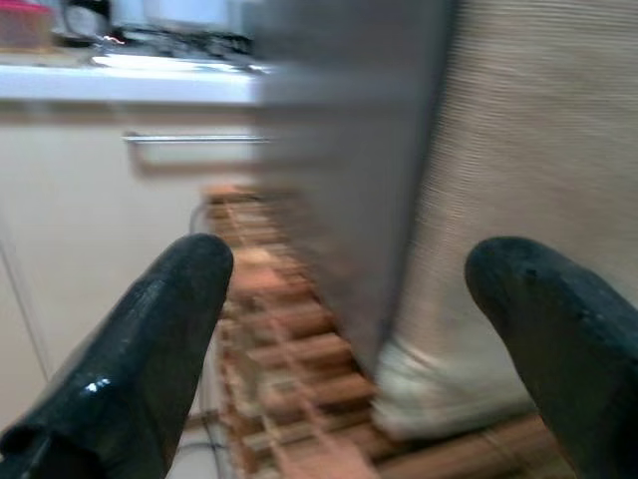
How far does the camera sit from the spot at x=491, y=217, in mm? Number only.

184

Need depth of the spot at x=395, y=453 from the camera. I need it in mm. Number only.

256

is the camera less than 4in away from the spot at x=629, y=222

no

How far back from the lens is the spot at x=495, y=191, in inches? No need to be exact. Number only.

7

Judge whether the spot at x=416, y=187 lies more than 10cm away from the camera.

yes

